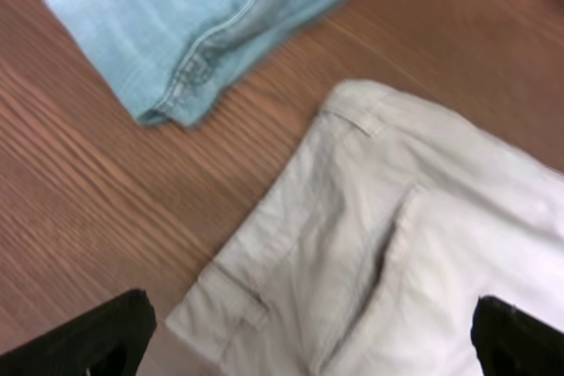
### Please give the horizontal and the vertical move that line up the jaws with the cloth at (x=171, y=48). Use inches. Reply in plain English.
Needs 3.7 in left and 2.3 in up to point at the cloth at (x=171, y=48).

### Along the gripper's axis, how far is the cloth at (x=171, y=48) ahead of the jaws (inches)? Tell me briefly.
6.7 in forward.

